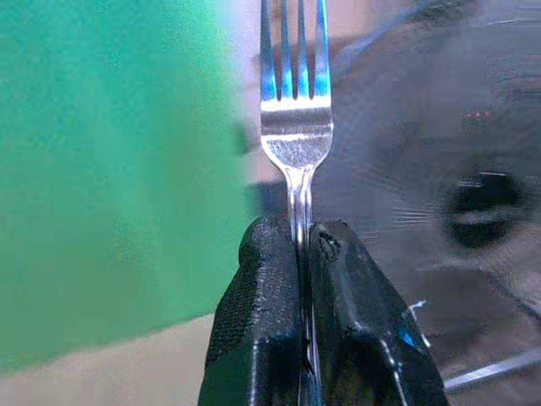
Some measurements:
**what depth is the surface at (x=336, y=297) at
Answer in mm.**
That's 63 millimeters.

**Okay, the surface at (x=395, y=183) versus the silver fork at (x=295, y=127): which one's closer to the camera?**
It's the silver fork at (x=295, y=127).

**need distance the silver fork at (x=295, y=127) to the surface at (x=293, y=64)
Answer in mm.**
Best guess: 23 millimeters.

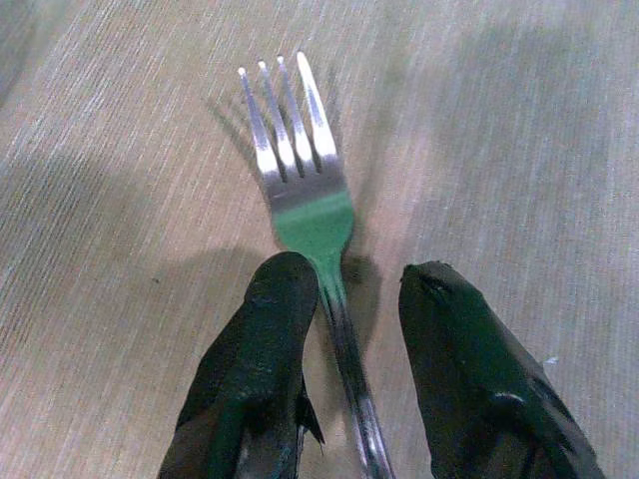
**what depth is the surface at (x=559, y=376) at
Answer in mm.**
That's 110 millimeters.

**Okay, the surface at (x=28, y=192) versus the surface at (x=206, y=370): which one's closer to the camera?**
It's the surface at (x=206, y=370).

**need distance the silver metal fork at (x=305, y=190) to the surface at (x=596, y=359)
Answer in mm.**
Best guess: 94 millimeters.

